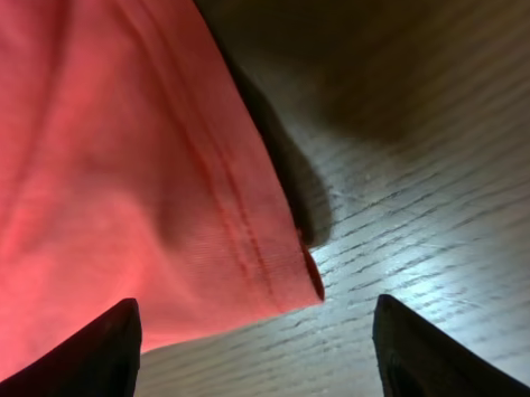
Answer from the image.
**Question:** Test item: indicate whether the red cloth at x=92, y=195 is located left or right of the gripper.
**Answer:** Left, no doubt.

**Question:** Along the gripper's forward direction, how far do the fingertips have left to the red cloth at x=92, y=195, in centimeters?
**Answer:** Roughly 4.5 centimeters.

